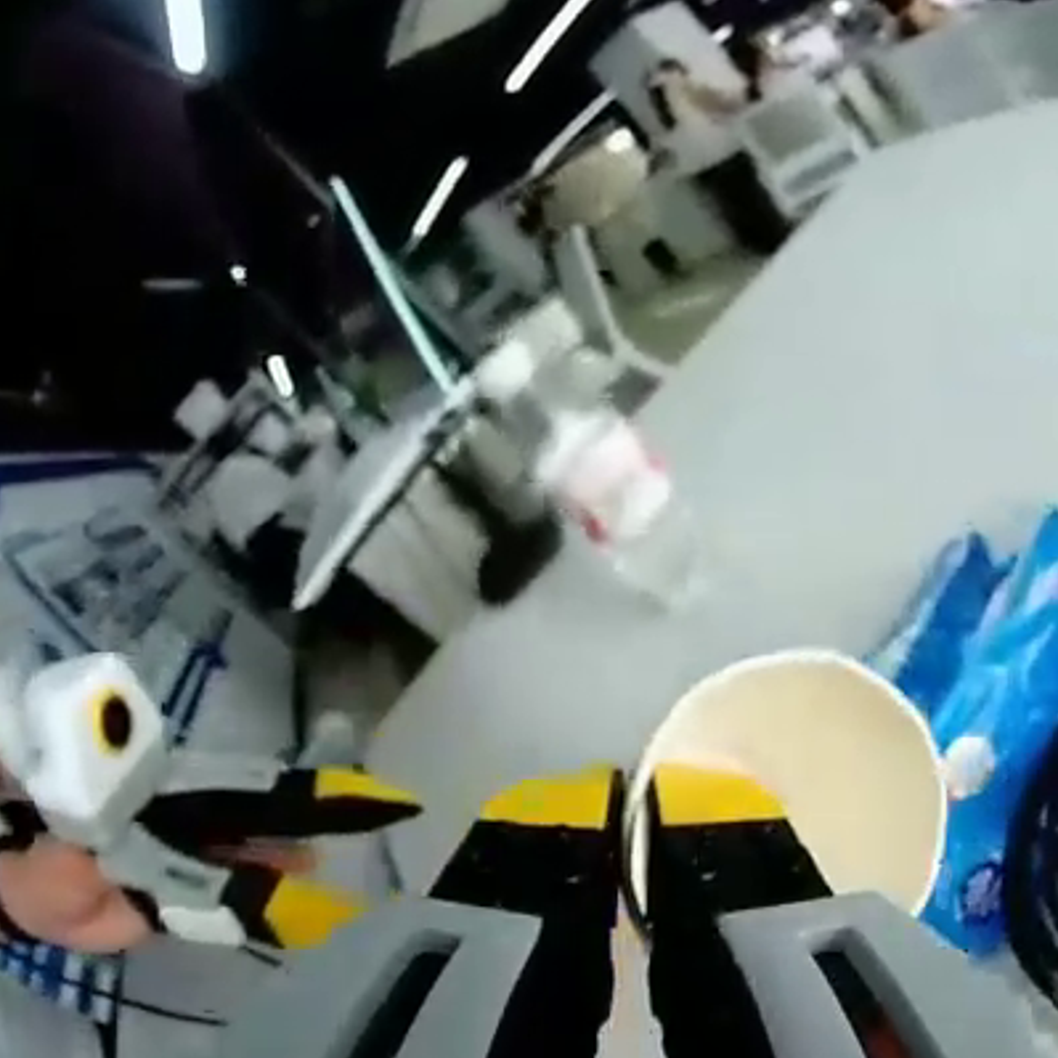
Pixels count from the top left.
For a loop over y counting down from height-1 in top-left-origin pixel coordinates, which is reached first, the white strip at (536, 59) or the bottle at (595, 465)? the bottle
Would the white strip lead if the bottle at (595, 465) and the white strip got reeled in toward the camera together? no
